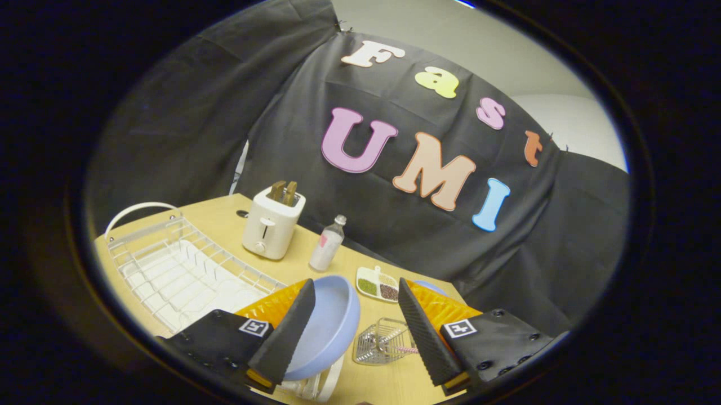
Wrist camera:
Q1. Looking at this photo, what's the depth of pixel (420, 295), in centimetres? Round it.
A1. 11 cm

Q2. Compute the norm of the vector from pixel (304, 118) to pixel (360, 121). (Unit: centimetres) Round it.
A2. 26 cm

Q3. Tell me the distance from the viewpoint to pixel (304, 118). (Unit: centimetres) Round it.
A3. 73 cm

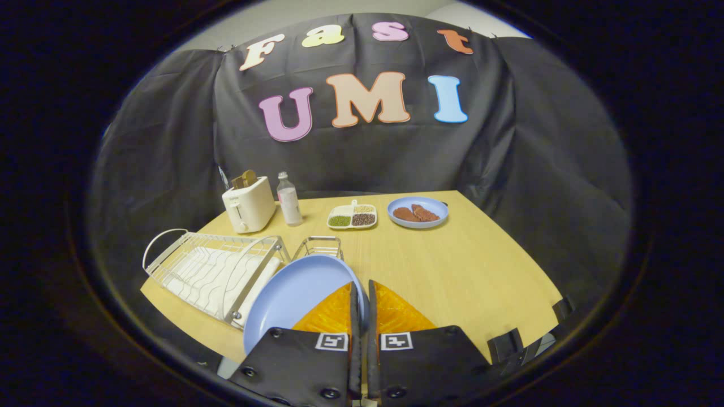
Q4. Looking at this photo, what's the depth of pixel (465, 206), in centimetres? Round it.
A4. 59 cm

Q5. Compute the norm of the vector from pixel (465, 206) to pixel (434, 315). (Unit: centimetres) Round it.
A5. 46 cm

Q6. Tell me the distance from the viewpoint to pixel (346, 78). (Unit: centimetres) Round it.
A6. 62 cm

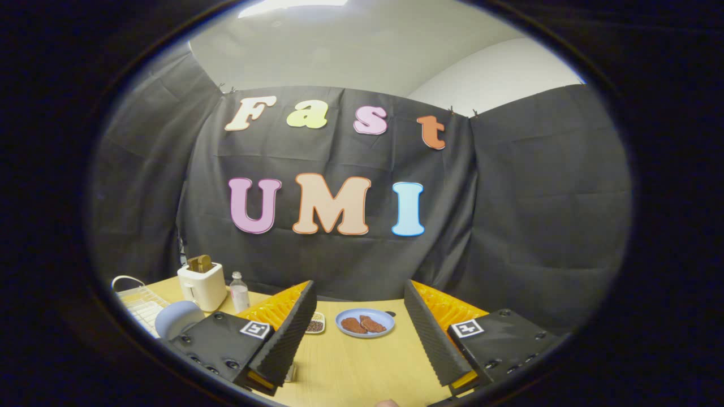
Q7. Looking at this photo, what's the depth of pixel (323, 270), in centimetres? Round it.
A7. 77 cm

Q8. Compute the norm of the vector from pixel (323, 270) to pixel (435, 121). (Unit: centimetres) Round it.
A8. 114 cm

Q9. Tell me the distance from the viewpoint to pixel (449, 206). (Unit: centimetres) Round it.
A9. 85 cm

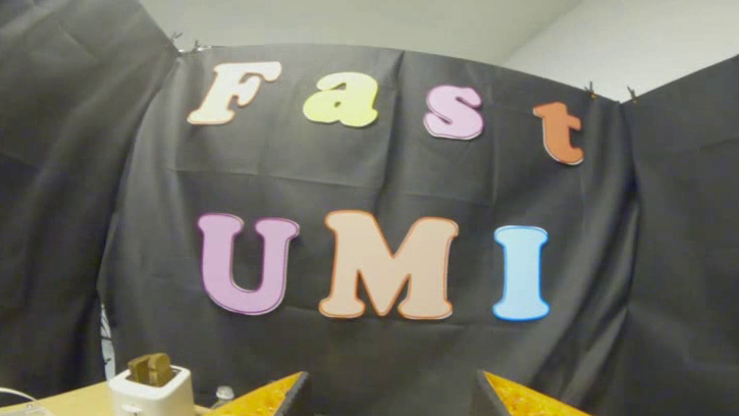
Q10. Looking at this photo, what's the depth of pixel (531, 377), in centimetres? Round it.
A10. 68 cm

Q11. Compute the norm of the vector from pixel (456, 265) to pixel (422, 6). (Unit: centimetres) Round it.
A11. 185 cm

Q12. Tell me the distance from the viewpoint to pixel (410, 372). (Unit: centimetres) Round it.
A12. 73 cm

